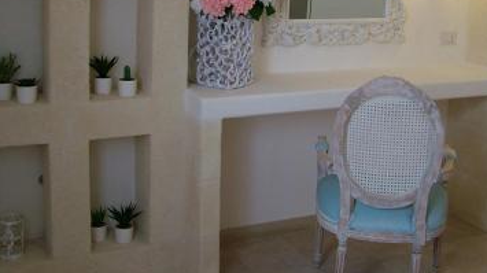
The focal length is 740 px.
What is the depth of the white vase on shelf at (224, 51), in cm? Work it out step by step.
Edge pixels: (225, 18), (224, 89)
Actual size ≈ 29.4 cm
Size in pixels = sqrt((225 - 224)^2 + (89 - 18)^2) = 71 px
Distance = focal length * actual size / size in pixels = 740 * 29.4 / 71 = 306.4 cm
